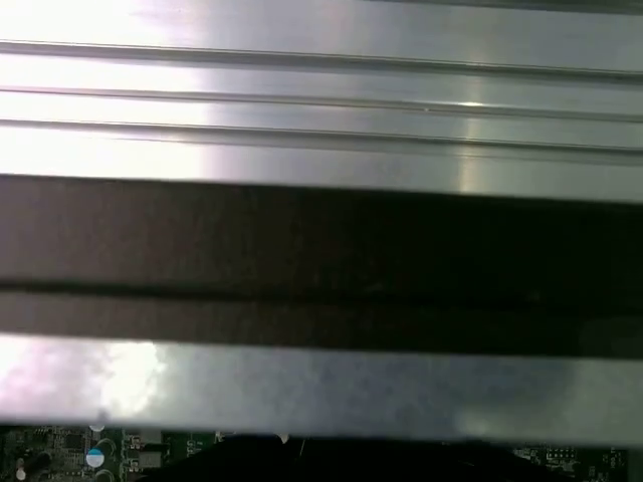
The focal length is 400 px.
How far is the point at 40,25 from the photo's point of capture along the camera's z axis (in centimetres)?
19.0

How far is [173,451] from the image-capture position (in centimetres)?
17.9

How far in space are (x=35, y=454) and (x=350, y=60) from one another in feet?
0.76

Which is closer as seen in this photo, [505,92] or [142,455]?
[142,455]

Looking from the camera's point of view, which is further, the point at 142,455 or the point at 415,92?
the point at 415,92

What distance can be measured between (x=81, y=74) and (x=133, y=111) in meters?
0.03

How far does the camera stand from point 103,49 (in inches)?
7.34

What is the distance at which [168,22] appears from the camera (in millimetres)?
187

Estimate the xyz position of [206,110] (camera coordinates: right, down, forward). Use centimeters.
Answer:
(-5.5, -6.5, 19.1)

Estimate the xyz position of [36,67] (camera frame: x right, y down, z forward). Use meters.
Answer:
(-0.139, -0.087, 0.192)

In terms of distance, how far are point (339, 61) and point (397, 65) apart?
29 millimetres

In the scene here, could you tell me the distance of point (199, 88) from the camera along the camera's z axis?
190 mm

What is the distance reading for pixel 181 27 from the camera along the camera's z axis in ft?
0.61

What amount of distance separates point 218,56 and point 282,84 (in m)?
0.03

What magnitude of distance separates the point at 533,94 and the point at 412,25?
0.226ft

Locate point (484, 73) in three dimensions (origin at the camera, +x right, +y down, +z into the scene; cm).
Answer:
(8.1, -8.5, 19.4)

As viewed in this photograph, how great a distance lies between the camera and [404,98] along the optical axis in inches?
7.62

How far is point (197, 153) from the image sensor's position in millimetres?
195

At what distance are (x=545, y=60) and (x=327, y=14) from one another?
0.352 ft

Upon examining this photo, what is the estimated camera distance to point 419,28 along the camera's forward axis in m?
0.19
